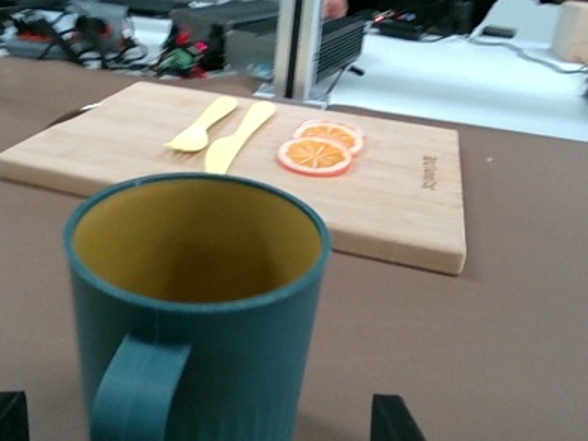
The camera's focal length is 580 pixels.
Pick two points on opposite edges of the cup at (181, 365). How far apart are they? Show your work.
True size ≈ 7.0 cm
Edge pixels: (81, 377), (308, 351)
Size in pixels = √((308 − 81)² + (377 − 351)²) = 228 px
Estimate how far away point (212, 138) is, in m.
0.475
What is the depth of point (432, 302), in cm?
32.1
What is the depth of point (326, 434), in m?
0.233
